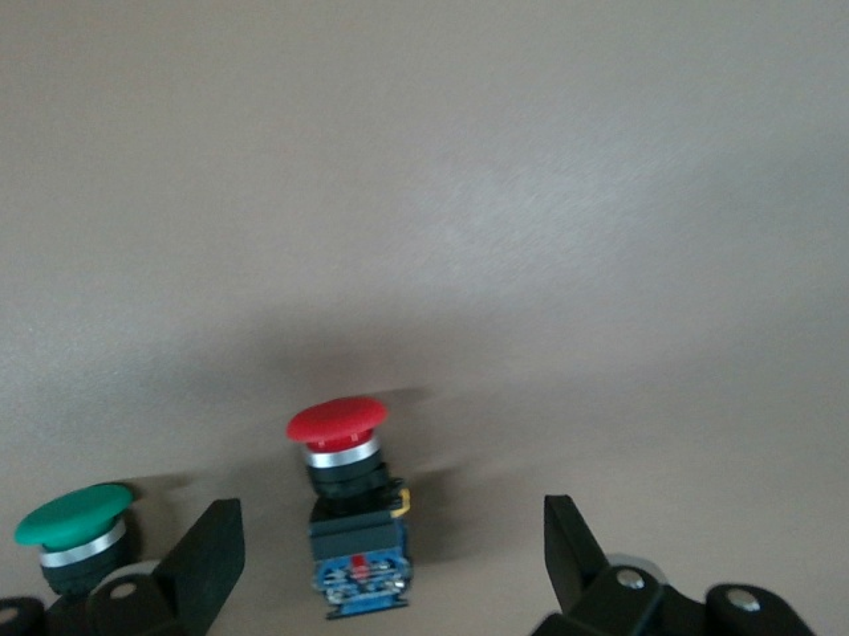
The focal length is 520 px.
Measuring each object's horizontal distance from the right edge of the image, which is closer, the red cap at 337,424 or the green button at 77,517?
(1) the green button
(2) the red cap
2
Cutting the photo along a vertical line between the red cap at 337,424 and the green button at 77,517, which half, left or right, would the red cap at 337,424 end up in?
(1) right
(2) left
1
